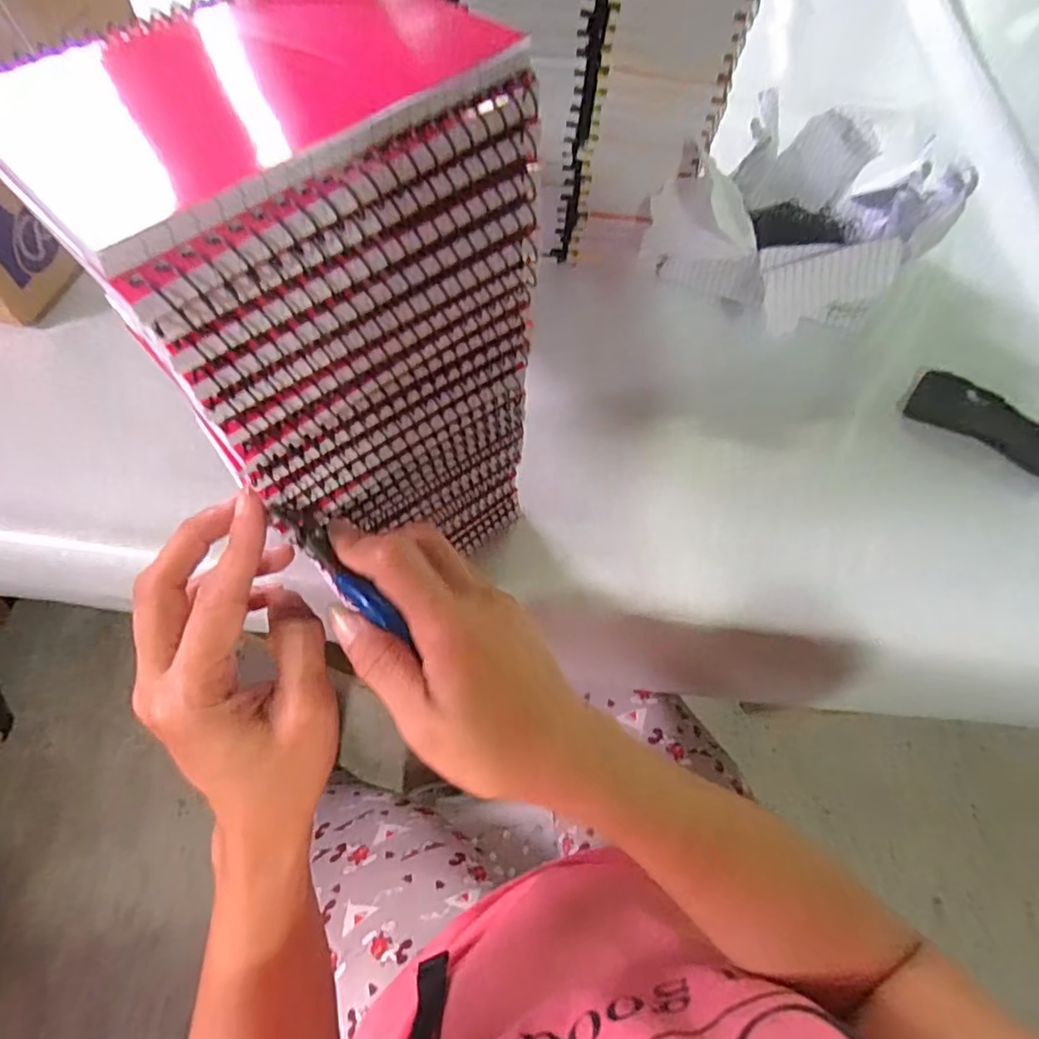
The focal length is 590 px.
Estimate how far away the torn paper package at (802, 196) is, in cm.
49.7
